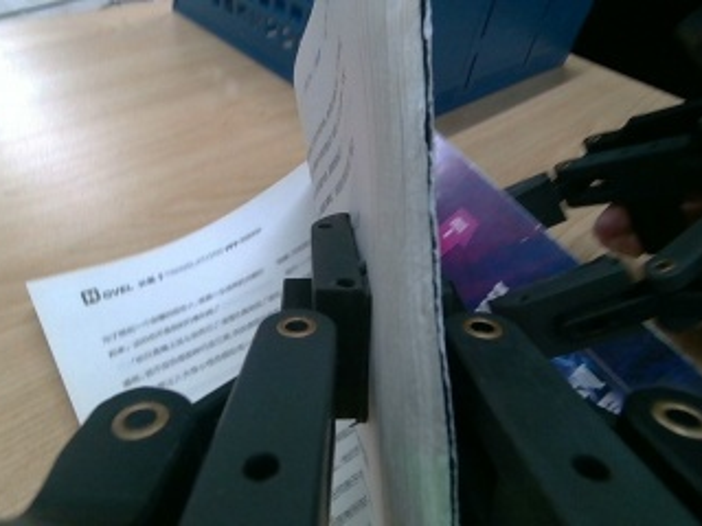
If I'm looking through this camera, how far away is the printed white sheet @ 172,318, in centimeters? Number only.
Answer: 18.7
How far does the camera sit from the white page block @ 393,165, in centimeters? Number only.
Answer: 6.9
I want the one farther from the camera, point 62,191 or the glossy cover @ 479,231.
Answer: point 62,191
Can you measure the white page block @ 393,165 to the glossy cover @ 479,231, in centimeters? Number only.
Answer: 13.0
